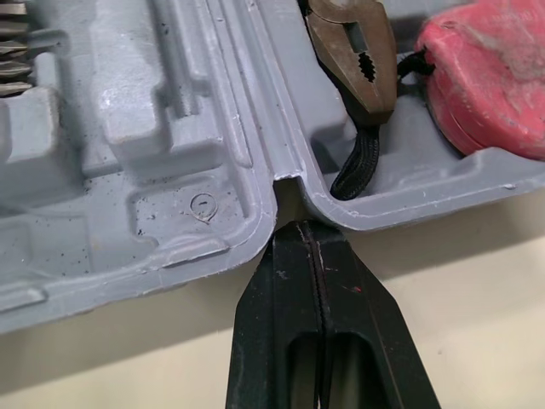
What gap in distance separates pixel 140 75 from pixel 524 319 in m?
0.136

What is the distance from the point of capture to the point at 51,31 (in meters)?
0.106

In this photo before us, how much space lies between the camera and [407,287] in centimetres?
9.8

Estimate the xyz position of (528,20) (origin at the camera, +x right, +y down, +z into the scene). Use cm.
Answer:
(8.3, -6.0, 10.8)

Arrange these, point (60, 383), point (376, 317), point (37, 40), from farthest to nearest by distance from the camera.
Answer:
point (37, 40) > point (60, 383) > point (376, 317)

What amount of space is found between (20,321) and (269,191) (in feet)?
0.212

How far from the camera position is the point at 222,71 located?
0.322 ft

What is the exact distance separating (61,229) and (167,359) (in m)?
0.047

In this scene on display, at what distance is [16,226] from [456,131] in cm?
13.2

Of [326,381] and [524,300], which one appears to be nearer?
[326,381]

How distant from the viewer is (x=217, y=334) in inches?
3.55

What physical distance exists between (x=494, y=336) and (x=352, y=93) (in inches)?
3.28

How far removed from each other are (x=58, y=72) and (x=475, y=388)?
0.503 ft

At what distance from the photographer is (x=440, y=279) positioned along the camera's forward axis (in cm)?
10.0

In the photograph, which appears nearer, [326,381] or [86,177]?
[326,381]

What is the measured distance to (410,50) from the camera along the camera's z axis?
0.116 metres

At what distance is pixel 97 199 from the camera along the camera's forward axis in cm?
9.5

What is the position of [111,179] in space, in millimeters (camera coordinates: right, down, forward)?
(-47, -7, 96)

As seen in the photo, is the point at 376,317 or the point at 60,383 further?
the point at 60,383

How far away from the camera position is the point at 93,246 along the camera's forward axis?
92 millimetres

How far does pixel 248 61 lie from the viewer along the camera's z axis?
100mm

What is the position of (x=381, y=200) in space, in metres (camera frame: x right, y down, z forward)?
(0.028, -0.001, 0.088)

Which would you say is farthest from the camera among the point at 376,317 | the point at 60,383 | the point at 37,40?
the point at 37,40
